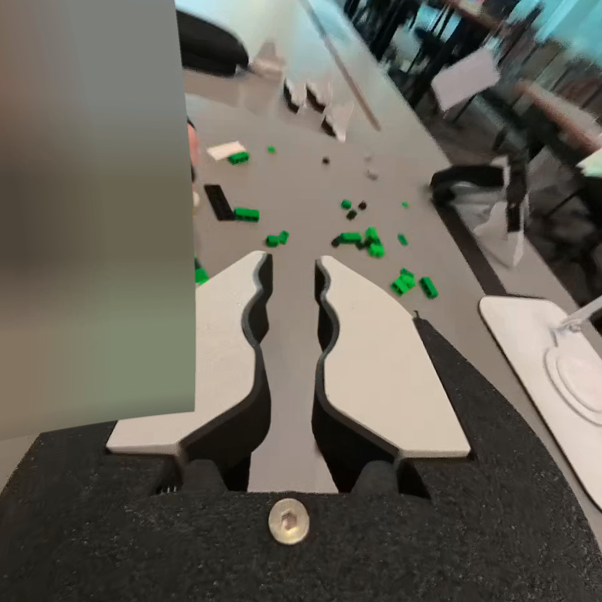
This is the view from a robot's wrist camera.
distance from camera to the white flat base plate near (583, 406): 36.1 cm
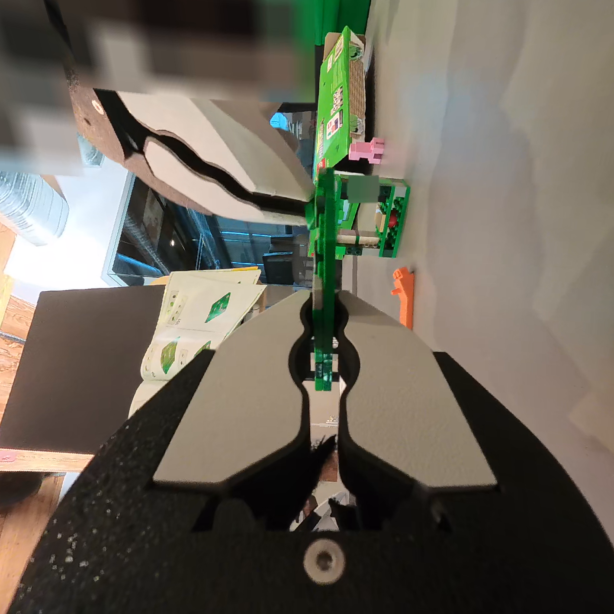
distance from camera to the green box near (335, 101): 51.3 cm
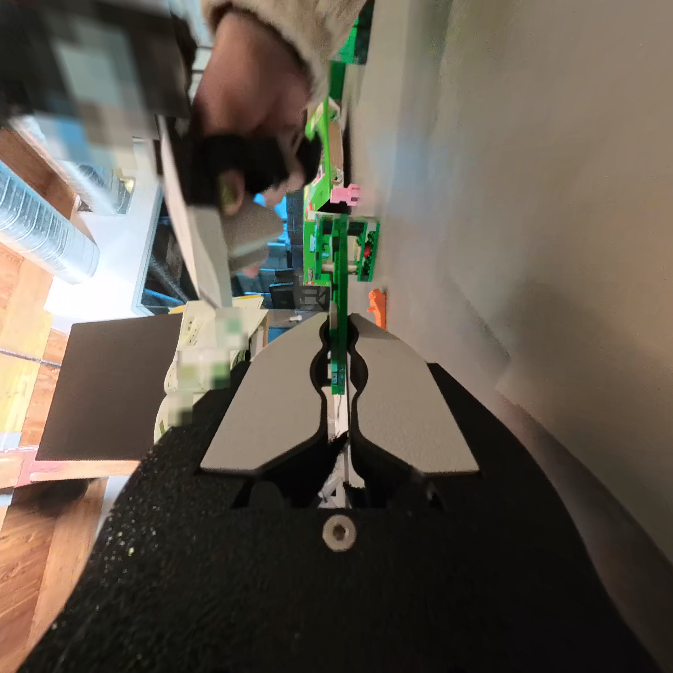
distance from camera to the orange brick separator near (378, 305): 26.4 cm
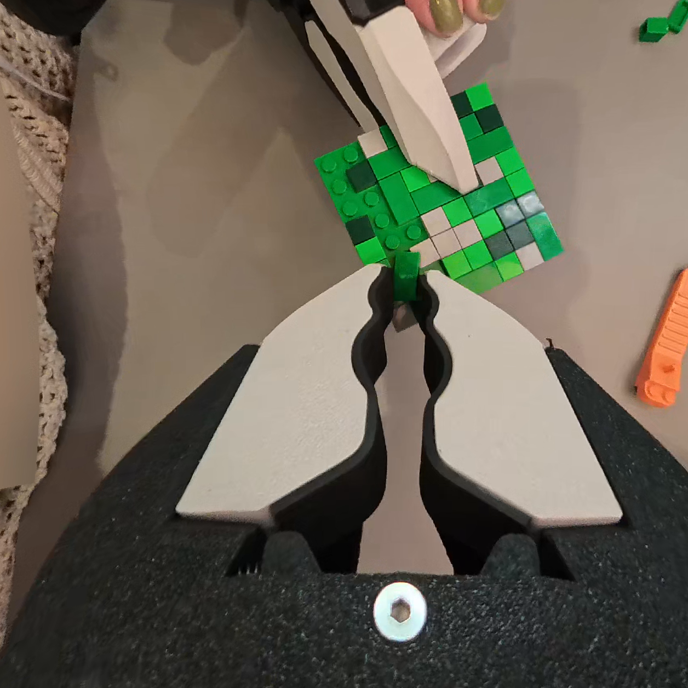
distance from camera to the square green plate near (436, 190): 14.0 cm
